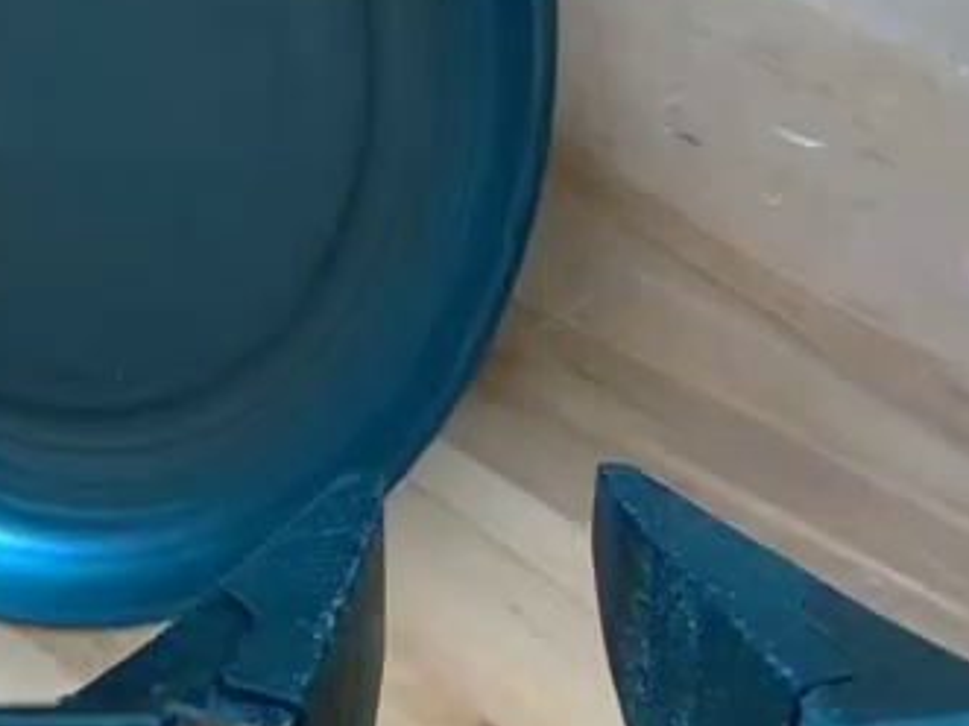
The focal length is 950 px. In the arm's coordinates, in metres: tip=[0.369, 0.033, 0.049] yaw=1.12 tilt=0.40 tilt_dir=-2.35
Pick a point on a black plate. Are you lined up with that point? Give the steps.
Black plate: at (48, 106)
Where the gripper would land: (584, 389)
Error right in the image: about -0.097 m
Error up in the image: about 0.046 m
Image right, in the arm's axes = (cos(yaw), sin(yaw)) = (cos(1.12), sin(1.12)) = (0.436, 0.900)
Image up, in the arm's axes = (-sin(yaw), cos(yaw)) = (-0.900, 0.436)
Move = error right * image right + error up * image up = -0.097 * (0.436, 0.900) + 0.046 * (-0.900, 0.436) = (-0.084, -0.067) m
Goal = tip + move = (0.369, 0.033) + (-0.084, -0.067) = (0.285, -0.034) m
Distance to move = sqrt((-0.084)^2 + (-0.067)^2) = 0.107 m
Lined up (within 0.02 m)? 0.107 >= 0.02, so no
